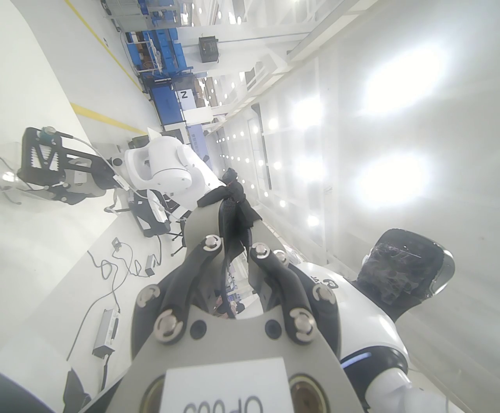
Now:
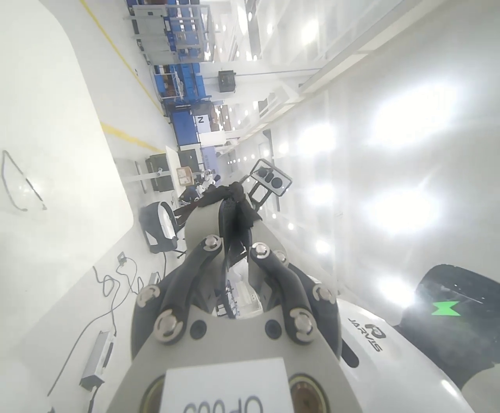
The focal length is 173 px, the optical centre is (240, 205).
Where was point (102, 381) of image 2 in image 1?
[112, 350]
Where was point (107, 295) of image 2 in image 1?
[106, 277]
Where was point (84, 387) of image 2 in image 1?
[97, 356]
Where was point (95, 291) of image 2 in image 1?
[94, 275]
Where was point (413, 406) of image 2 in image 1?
[353, 336]
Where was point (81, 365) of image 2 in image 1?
[92, 338]
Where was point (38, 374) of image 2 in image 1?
[52, 348]
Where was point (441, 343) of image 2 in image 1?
[387, 291]
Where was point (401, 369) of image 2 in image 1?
[349, 311]
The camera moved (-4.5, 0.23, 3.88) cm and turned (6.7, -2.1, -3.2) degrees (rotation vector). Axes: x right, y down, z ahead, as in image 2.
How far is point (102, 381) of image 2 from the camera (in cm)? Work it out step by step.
Match in image 1: (112, 350)
Lens distortion: small
Corrected for the turn = (112, 350) rotated by (-6.7, 2.1, 3.2) degrees = (99, 375)
Parallax in y = 375 - 381 = -6 px, too small to triangulate
Depth ≈ 109.4 cm
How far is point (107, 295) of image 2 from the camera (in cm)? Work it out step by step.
Match in image 1: (106, 277)
Lens distortion: small
Corrected for the turn = (106, 277) rotated by (-6.7, 2.1, 3.2) degrees = (105, 292)
Parallax in y = 292 - 295 = -3 px, too small to triangulate
Depth ≈ 138.3 cm
